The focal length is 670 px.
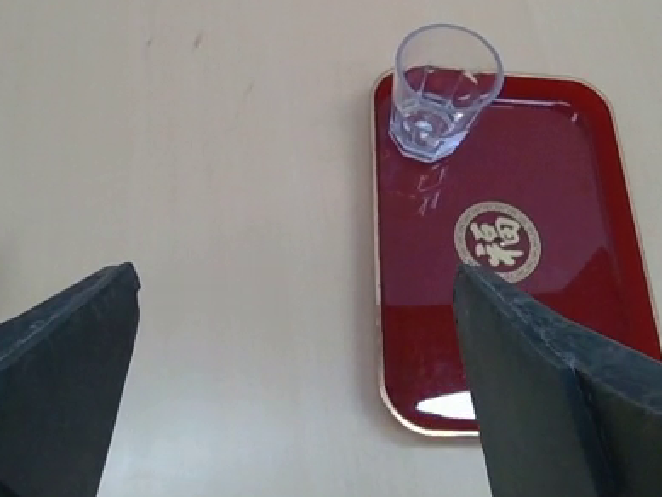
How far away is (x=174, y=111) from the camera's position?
43.4 cm

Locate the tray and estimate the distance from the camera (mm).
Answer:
(521,171), 439 mm

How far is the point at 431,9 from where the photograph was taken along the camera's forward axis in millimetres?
491

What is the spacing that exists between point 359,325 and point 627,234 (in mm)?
181

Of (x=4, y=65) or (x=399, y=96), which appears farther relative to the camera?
(x=4, y=65)

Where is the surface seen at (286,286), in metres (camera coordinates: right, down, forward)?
(-0.026, 0.022, 0.396)

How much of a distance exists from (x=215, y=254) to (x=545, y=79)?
255 millimetres

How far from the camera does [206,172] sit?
41.9 centimetres

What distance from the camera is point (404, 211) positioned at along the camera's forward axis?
1.368 ft

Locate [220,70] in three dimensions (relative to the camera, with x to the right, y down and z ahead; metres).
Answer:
(-0.076, -0.123, 0.451)

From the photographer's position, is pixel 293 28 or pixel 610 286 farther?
pixel 293 28

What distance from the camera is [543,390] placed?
0.096 meters

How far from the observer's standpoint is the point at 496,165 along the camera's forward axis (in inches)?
17.24

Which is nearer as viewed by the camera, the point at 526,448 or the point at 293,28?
the point at 526,448

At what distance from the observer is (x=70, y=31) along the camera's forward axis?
0.451 meters

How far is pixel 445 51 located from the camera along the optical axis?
0.404m

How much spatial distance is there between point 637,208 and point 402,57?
19.0 centimetres

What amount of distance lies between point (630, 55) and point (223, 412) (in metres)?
0.388
